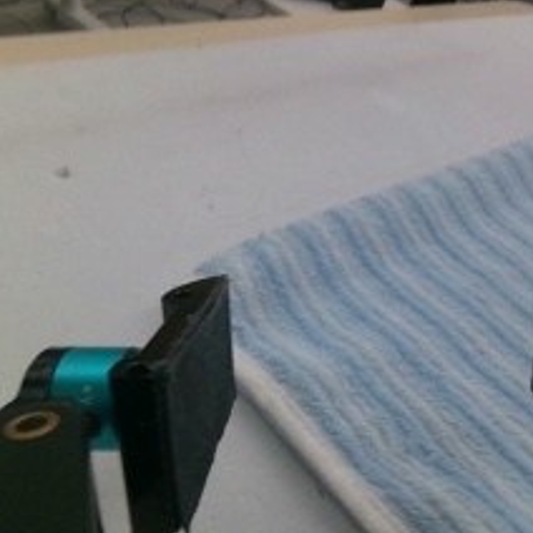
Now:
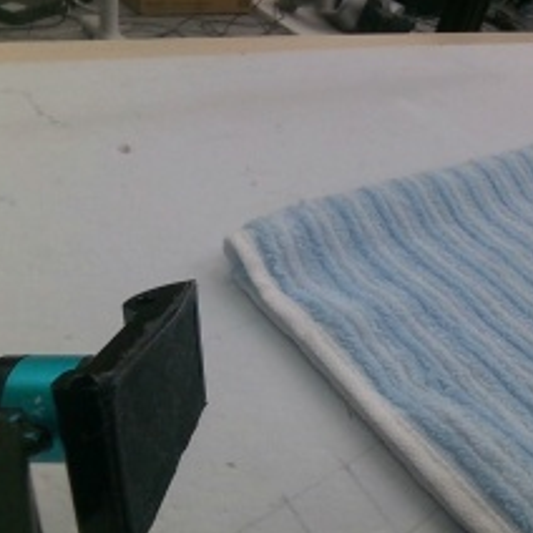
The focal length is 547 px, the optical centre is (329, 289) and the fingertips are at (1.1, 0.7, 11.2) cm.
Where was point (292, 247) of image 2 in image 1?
[252, 292]
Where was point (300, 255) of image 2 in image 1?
[261, 300]
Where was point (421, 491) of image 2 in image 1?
out of view
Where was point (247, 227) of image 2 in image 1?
[199, 271]
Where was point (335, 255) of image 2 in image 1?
[301, 295]
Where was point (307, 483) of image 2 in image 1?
out of view
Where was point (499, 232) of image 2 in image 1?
[483, 250]
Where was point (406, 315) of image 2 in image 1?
[381, 366]
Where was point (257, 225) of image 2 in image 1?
[210, 268]
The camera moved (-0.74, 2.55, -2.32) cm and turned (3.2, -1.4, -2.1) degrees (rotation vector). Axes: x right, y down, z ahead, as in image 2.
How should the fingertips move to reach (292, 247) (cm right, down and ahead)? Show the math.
Same point in image 1: (252, 292)
Lens distortion: small
Without the rotation = (252, 292) rotated by (-3.2, 1.4, 2.1) degrees = (265, 320)
Disparity in y = 320 - 247 = 73 px
Pixels from centre = 320 - 289 = 31 px
Depth = (focal length · move down - pixels from centre · move ahead) / disparity = (547 · 2.55 - 31 · (-2.32)) / 73 = (1394.85 - (-71.92)) / 73 = 1466.77 / 73 = 20.1 cm
Right of the camera = (x - centre x) · depth / focal length = (292 - 329) · 20.1 / 547 = -1.4 cm
Down from the camera = (y - centre y) · depth / focal length = (247 - 289) · 20.1 / 547 = -1.5 cm
Offset = (right, down, depth) - fingertips = (-1.4, -1.5, 20.1) - (1.1, 0.7, 11.2) = (-2.5, -2.2, 8.9) cm
Between the fingers? no
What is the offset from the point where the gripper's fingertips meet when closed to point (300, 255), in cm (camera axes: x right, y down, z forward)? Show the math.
Same point in image 1: (261, 300)
Lens distortion: small
Without the rotation = (261, 300) rotated by (-3.2, 1.4, 2.1) degrees = (273, 328)
Disparity in y = 328 - 255 = 73 px
Pixels from centre = 328 - 289 = 39 px
Depth = (focal length · move down - pixels from centre · move ahead) / disparity = (547 · 2.55 - 39 · (-2.32)) / 73 = (1394.85 - (-90.48)) / 73 = 1485.33 / 73 = 20.3 cm
Right of the camera = (x - centre x) · depth / focal length = (300 - 329) · 20.3 / 547 = -1.1 cm
Down from the camera = (y - centre y) · depth / focal length = (255 - 289) · 20.3 / 547 = -1.3 cm
Offset = (right, down, depth) - fingertips = (-1.1, -1.3, 20.3) - (1.1, 0.7, 11.2) = (-2.2, -2.0, 9.1) cm
Between the fingers? no
